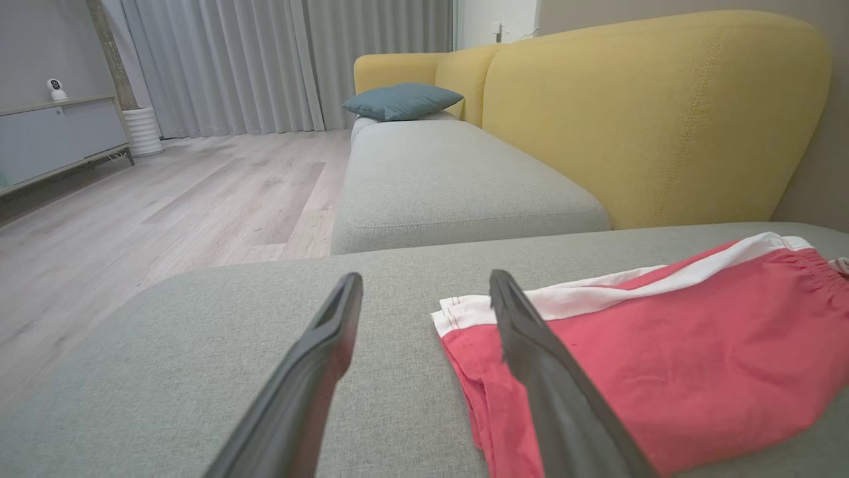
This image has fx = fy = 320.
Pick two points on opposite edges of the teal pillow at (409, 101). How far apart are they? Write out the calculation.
True size ≈ 65.2 cm
Endpoints: (342, 106), (463, 97)
Size in pixels = √((463 - 342)² + (106 - 97)²) = 121 px
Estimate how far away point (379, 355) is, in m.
0.26
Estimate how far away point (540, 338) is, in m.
0.08
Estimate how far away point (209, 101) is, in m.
3.17
